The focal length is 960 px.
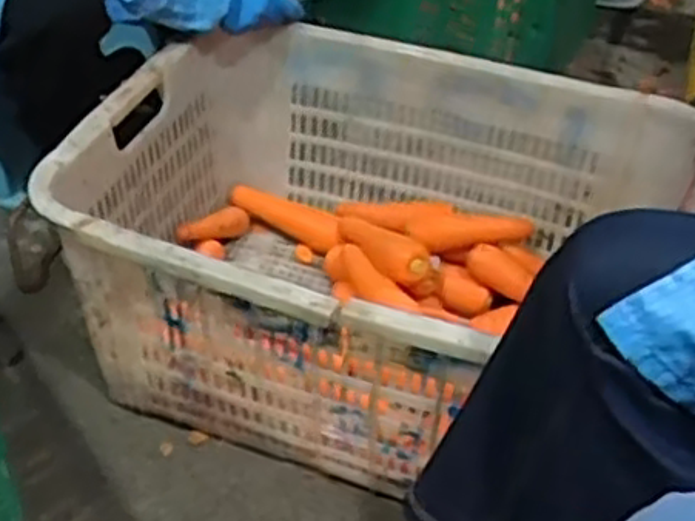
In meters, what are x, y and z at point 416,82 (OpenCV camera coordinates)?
(0.081, -0.207, 1.105)

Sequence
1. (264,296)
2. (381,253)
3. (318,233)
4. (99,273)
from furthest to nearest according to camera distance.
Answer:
(318,233), (381,253), (99,273), (264,296)

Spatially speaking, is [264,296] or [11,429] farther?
[11,429]

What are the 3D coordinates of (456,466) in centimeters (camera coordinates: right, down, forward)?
(8.6, 16.1, 77.6)

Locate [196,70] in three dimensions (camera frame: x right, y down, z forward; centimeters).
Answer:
(-18.0, -22.7, 112.2)

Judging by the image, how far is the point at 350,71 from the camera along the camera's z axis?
113.0cm

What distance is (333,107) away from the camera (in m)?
1.17

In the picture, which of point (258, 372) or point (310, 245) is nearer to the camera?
point (258, 372)

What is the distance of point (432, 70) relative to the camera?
1.09 meters

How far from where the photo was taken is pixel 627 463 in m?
0.65

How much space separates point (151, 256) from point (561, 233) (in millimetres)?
542

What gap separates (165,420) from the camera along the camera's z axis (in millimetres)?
1020

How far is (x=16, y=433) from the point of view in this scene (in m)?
1.02

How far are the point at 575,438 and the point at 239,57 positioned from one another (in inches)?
26.55

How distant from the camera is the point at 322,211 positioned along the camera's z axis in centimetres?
121.5

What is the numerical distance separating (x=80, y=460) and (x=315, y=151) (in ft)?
1.52

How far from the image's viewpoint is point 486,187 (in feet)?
3.80

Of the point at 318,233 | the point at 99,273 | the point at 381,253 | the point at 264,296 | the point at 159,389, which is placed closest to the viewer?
the point at 264,296

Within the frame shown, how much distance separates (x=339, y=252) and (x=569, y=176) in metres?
0.28

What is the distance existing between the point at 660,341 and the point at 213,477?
0.54 metres

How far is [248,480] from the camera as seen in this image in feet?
3.21

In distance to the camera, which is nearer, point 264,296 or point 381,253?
point 264,296

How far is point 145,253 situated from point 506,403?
0.32 metres
